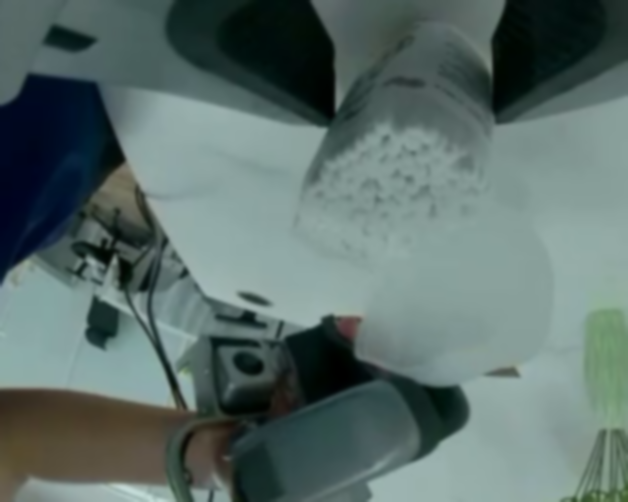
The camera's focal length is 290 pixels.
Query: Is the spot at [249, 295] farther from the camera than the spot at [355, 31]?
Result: Yes
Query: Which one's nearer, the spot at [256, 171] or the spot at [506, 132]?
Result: The spot at [506, 132]
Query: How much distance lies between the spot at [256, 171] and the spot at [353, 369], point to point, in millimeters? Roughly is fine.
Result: 153mm
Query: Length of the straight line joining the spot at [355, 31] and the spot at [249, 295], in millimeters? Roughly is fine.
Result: 481mm
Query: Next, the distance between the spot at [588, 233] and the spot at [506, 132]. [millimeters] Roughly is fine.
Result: 107mm
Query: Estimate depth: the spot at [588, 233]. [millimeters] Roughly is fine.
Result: 142mm
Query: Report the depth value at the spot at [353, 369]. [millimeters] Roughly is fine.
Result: 137mm
